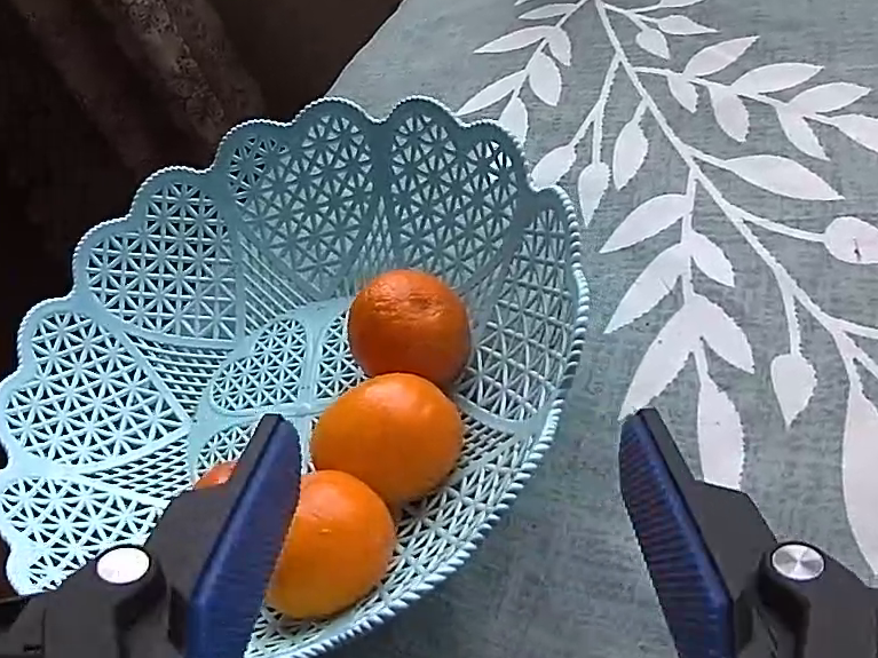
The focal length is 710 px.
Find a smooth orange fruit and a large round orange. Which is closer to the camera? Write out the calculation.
Smooth orange fruit: at (341, 531), depth ≈ 16.0 cm
Large round orange: at (405, 324), depth ≈ 21.3 cm
Compare the depths: 16.0 < 21.3
Closer to the camera: smooth orange fruit
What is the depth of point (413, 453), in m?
0.188
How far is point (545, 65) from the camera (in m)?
0.325
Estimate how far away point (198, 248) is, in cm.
28.6
